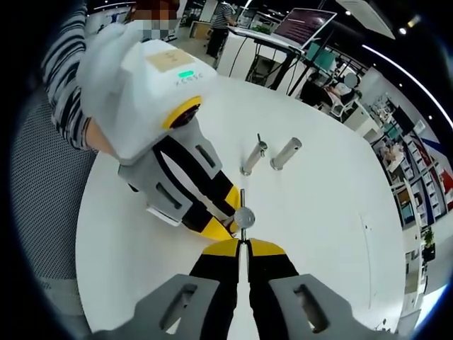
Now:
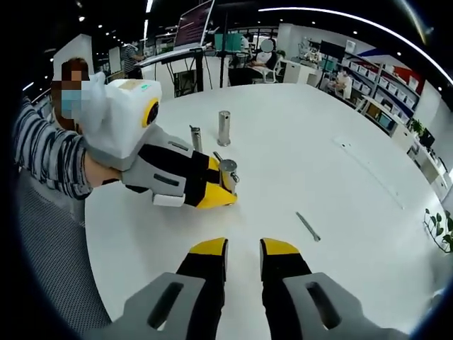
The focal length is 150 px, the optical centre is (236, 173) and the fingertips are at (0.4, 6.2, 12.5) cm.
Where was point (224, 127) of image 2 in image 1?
[287, 153]
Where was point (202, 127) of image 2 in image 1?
[267, 144]
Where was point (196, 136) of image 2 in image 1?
[261, 153]
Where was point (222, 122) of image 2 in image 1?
[288, 148]
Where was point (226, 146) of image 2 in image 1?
[276, 171]
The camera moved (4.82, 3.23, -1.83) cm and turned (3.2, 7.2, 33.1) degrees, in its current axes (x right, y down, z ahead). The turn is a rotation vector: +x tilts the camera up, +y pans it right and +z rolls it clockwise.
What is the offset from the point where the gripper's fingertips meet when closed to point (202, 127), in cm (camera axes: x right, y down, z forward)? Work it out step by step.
In image 1: (267, 144)
Lens distortion: too large to triangulate
Depth by eye: about 32.2 cm
Right of the camera: about -7.8 cm
Down from the camera: about -10.3 cm
From the fingertips = (right, down, depth) - fingertips = (-7.8, -10.3, 32.2) - (0.4, 6.2, 12.5) = (-8.2, -16.5, 19.7) cm
Would closing now pinch that exact spot? no
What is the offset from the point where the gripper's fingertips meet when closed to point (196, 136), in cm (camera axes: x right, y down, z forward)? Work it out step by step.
In image 1: (261, 153)
Lens distortion: small
Without the rotation = (261, 153) rotated by (-3.2, -7.2, -33.1) degrees = (230, 156)
Disparity in x = 230 - 196 = 34 px
Pixels from centre = 230 - 236 = -6 px
Depth = (focal length * move right - pixels from centre * move ahead) / disparity = (150 * 4.82 - (-6) * (-1.83)) / 34 = (723 - 10.98) / 34 = 712.02 / 34 = 20.9 cm
Right of the camera: about -5.9 cm
Down from the camera: about -5.4 cm
From the fingertips = (right, down, depth) - fingertips = (-5.9, -5.4, 20.9) - (0.4, 6.2, 12.5) = (-6.3, -11.6, 8.4) cm
Would closing now pinch that exact spot? no
